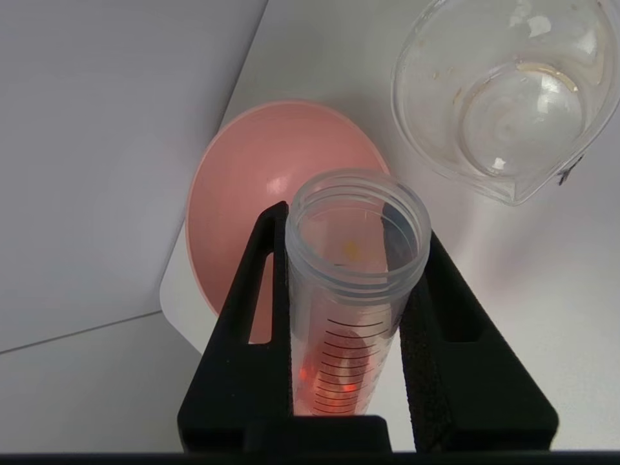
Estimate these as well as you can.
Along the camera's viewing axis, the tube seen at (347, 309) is 0.095m out.
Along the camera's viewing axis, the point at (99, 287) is 0.352m out.
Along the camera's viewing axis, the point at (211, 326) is 0.383m out.
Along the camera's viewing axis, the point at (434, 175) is 0.276m out.
